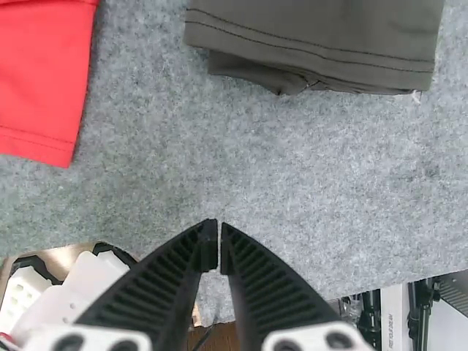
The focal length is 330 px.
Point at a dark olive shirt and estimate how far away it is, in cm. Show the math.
Location: (314, 37)
Edge pixels: (201, 47), (435, 47)
Apparent size = 435 − 201 = 234 px
Physical size ≈ 14.2 cm
Depth = focal length × physical size ÷ apparent size = 330 × 14.2 ÷ 234 = 20.0 cm
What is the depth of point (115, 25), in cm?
20.6
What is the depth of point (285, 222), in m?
0.262
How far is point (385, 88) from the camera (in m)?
0.208
